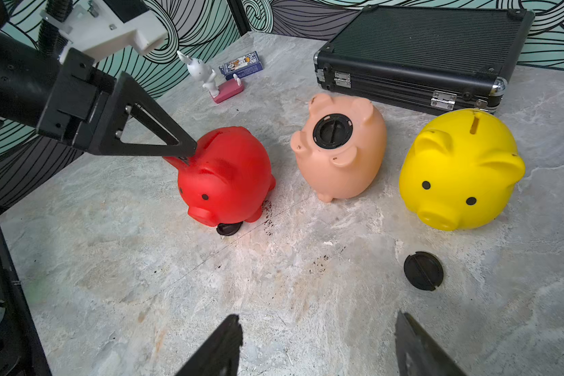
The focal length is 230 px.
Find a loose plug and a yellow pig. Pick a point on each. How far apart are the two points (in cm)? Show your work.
Loose plug: pixel (422, 270), depth ≈ 24.3 cm
Yellow pig: pixel (460, 171), depth ≈ 19.5 cm
Difference across the image ≈ 9.3 cm
Depth difference = 24.3 − 19.5 = 4.8 cm
Distance = √(difference across the image² + depth difference²) = √(9.3² + 4.8²) = 10.5 cm
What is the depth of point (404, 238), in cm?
26.8
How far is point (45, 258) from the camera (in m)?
0.36
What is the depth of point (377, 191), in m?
0.31
